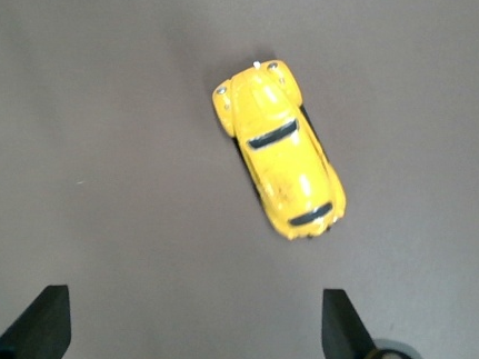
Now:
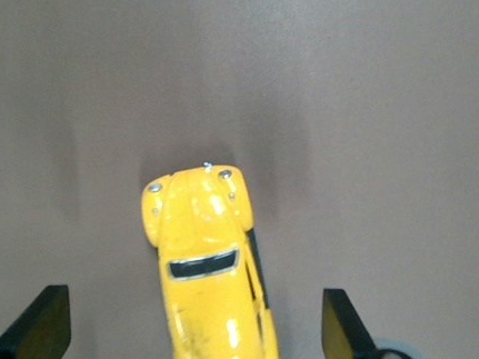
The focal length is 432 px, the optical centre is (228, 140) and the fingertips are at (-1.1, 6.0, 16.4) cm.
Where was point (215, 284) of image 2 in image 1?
[286, 146]
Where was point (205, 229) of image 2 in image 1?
[268, 110]
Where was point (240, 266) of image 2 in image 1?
[301, 130]
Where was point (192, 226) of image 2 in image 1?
[258, 110]
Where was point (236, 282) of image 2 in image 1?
[301, 142]
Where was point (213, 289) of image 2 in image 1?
[286, 150]
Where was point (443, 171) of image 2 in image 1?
[446, 22]
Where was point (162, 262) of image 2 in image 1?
[242, 142]
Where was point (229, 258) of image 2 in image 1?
[292, 126]
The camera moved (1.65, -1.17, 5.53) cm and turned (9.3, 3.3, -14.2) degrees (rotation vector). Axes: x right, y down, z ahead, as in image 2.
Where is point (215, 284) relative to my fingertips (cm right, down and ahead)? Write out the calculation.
Match in image 1: (286, 146)
Lens distortion: small
With the camera's turn undone = (286, 146) rotated by (-9.3, -3.3, 14.2) degrees = (250, 227)
Parallax in y = 227 - 284 = -57 px
Pixels from centre = 227 - 140 = 87 px
Depth = (focal length * move down - pixels from centre * move ahead) / parallax = (432 * (-1.17) - 87 * 5.53) / (-57) = (-505.44 - 481.11) / (-57) = -986.55 / (-57) = 17.3 cm
Right of the camera = (x - centre x) * depth / focal length = (215 - 228) * 17.3 / 432 = -0.5 cm
Down from the camera = (y - centre y) * depth / focal length = (284 - 140) * 17.3 / 432 = 5.8 cm
Offset = (right, down, depth) - fingertips = (-0.5, 5.8, 17.3) - (-1.1, 6.0, 16.4) = (0.6, -0.2, 0.9) cm
Between the fingers? maybe
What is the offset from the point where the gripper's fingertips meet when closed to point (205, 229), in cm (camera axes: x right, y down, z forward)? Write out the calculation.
Match in image 1: (268, 110)
Lens distortion: small
With the camera's turn undone = (268, 110) rotated by (-9.3, -3.3, 14.2) degrees = (241, 187)
Parallax in y = 187 - 229 = -42 px
Pixels from centre = 187 - 140 = 47 px
Depth = (focal length * move down - pixels from centre * move ahead) / parallax = (432 * (-1.17) - 47 * 5.53) / (-42) = (-505.44 - 259.91) / (-42) = -765.35 / (-42) = 18.2 cm
Right of the camera = (x - centre x) * depth / focal length = (205 - 228) * 18.2 / 432 = -1.0 cm
Down from the camera = (y - centre y) * depth / focal length = (229 - 140) * 18.2 / 432 = 3.7 cm
Offset = (right, down, depth) - fingertips = (-1.0, 3.7, 18.2) - (-1.1, 6.0, 16.4) = (0.1, -2.3, 1.8) cm
Between the fingers? no
